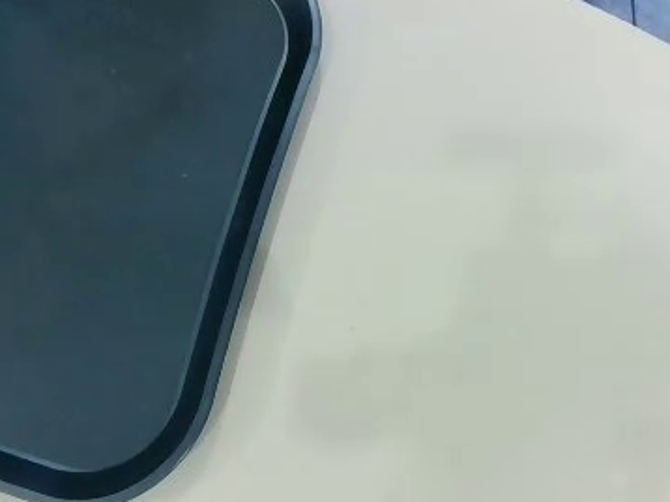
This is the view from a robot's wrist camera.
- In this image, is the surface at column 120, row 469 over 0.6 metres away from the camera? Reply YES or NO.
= NO
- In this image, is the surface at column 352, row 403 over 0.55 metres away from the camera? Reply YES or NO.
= NO
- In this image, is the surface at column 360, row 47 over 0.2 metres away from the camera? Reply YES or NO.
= YES
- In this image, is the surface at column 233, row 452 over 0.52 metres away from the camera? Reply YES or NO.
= NO
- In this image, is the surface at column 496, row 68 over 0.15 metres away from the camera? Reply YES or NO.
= YES
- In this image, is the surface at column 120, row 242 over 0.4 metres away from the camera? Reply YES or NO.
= NO
